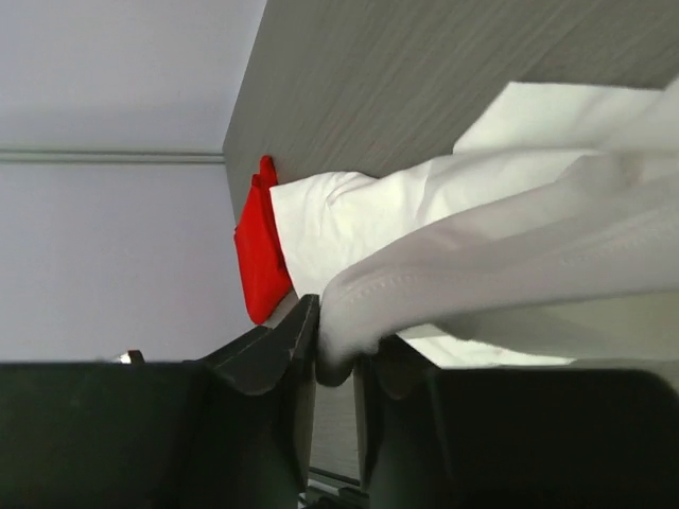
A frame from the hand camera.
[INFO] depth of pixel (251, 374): 3.0 inches
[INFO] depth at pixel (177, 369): 1.4 inches
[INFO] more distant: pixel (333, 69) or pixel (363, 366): pixel (333, 69)
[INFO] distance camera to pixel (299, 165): 22.8 inches
